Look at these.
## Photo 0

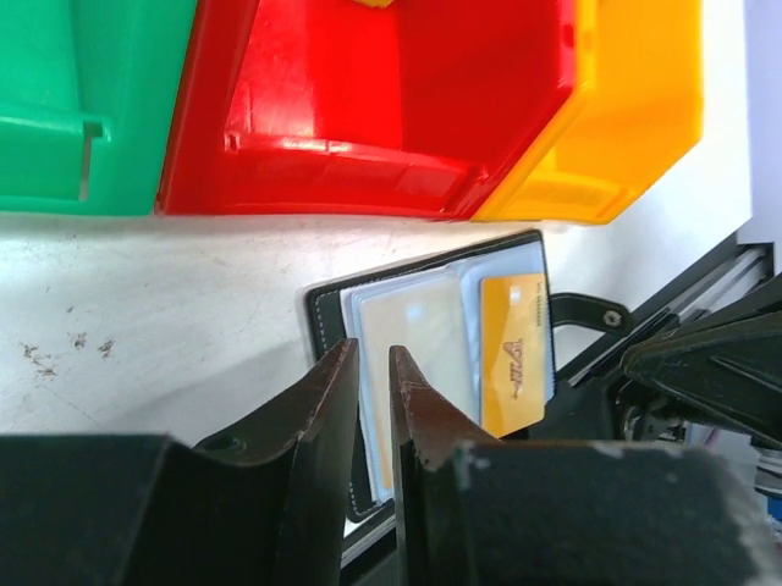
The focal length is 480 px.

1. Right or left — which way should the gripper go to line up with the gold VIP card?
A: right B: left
A
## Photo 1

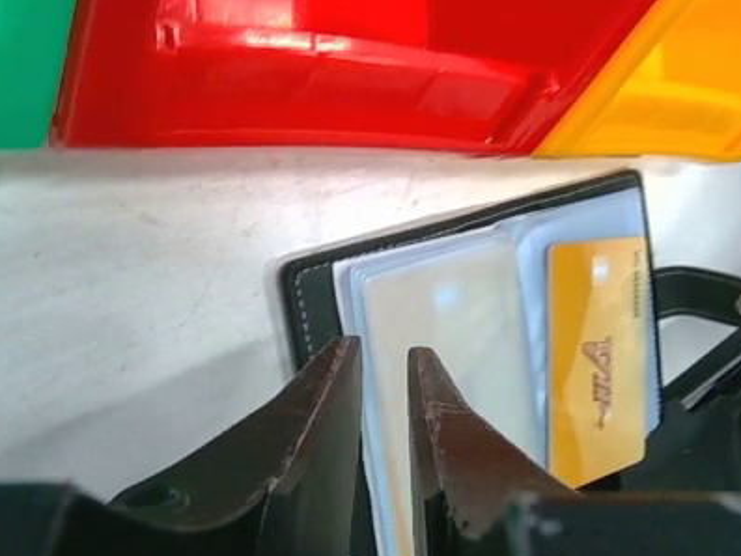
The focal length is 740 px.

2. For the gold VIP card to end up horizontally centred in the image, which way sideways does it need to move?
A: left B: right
A
